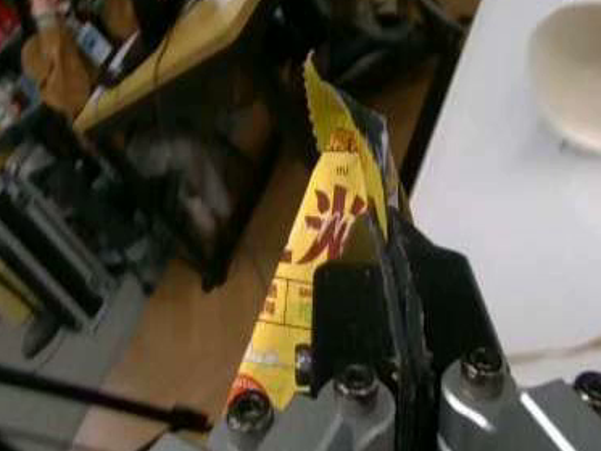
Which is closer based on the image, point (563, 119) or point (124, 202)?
point (563, 119)

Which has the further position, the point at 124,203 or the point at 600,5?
the point at 124,203

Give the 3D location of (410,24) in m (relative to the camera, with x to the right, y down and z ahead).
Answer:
(0.459, -0.625, 2.137)

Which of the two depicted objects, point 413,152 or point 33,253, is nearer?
point 413,152

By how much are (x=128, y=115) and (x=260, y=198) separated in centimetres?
83.8

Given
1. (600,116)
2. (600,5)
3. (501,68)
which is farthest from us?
(501,68)

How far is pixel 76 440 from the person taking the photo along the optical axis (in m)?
2.16

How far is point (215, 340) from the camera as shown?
2.00 meters

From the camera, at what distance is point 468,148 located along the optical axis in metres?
0.40

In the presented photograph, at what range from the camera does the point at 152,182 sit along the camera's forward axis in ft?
6.86

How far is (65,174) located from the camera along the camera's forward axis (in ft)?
7.08

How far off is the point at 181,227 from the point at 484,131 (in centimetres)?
188.8

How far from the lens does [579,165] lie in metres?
0.32

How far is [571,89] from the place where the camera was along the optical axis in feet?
1.02

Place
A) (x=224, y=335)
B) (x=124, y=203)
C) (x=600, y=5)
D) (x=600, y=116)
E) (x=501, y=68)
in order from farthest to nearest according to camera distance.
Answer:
1. (x=124, y=203)
2. (x=224, y=335)
3. (x=501, y=68)
4. (x=600, y=116)
5. (x=600, y=5)

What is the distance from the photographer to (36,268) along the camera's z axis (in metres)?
2.56

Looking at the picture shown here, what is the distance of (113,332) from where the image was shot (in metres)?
2.54

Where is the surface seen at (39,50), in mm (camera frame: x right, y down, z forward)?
(-889, -450, 1823)

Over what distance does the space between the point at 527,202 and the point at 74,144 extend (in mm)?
2109

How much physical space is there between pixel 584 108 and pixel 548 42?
41 millimetres

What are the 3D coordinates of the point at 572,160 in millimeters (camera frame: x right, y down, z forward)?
(176, -32, 325)

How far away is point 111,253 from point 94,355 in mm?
387

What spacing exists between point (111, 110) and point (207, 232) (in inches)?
26.72
